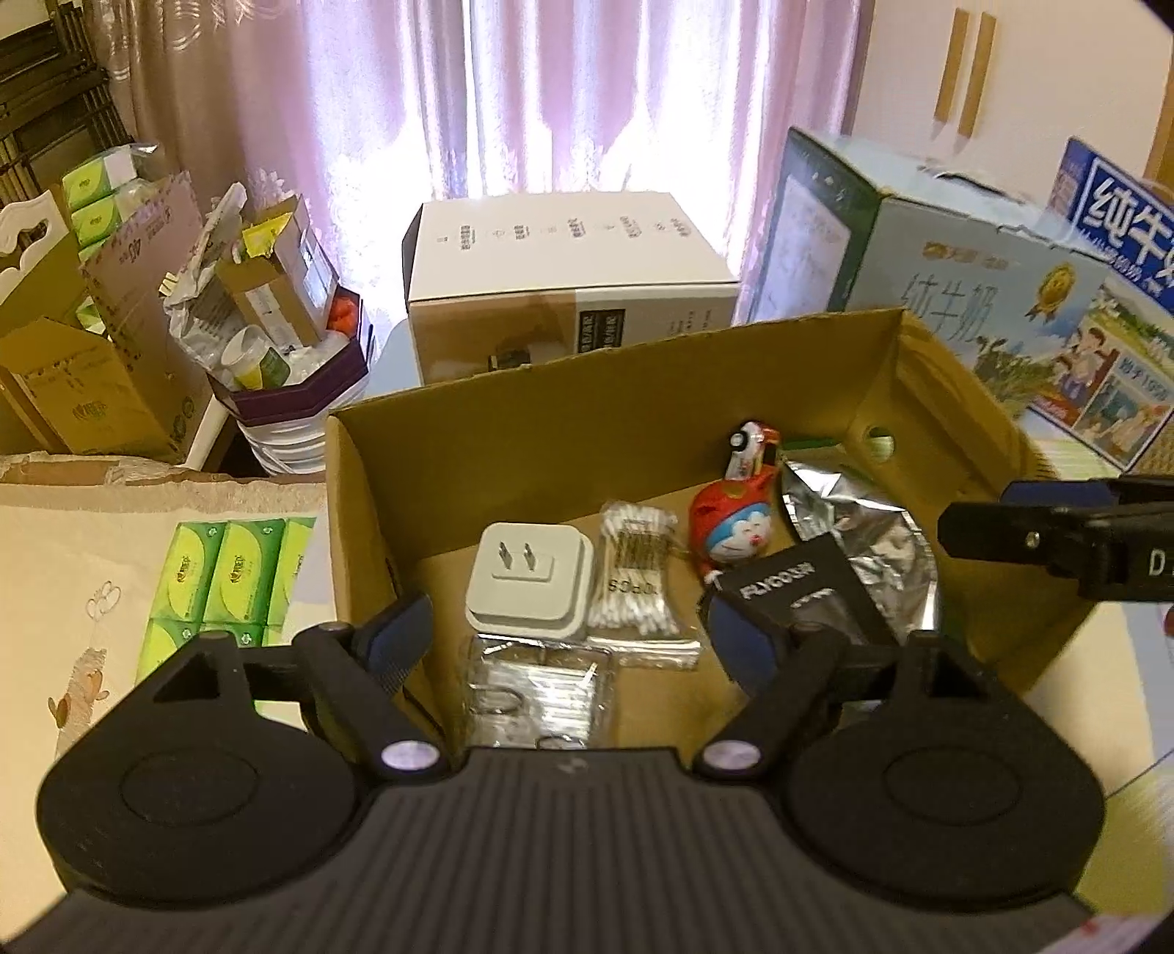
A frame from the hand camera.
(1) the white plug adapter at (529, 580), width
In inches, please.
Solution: 2.5 inches
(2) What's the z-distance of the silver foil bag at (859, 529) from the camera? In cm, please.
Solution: 29.6 centimeters
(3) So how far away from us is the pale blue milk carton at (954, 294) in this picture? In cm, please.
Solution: 28.2 centimeters
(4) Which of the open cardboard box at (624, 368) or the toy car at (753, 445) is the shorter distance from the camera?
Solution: the open cardboard box
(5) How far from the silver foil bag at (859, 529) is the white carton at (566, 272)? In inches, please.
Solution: 8.9 inches
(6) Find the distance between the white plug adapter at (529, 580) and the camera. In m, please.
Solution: 0.271 meters
